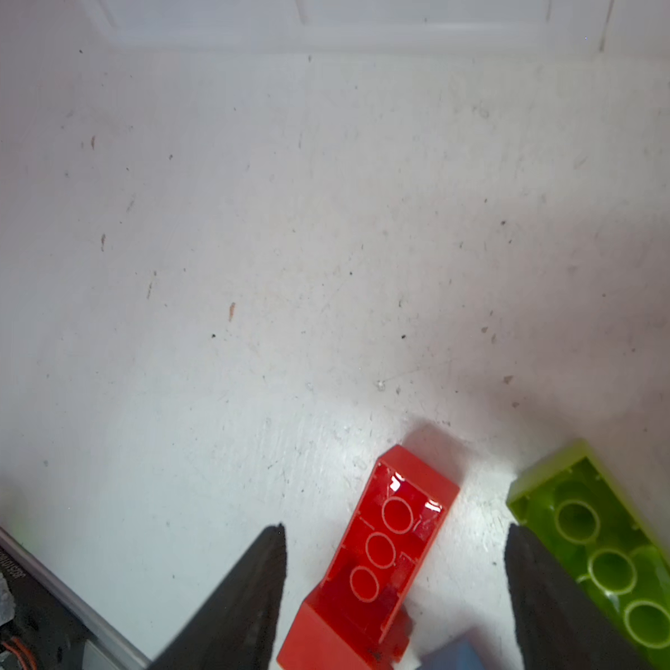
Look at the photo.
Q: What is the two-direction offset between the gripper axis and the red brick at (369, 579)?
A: The offset is 0.007 m to the left and 0.062 m down.
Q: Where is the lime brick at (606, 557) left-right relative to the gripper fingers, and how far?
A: 0.069 m to the right.
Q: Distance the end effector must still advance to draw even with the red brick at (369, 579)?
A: 0.031 m forward.
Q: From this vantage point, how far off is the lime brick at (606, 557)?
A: Its depth is about 0.118 m.
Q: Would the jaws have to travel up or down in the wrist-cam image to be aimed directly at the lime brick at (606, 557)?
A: Shift down.
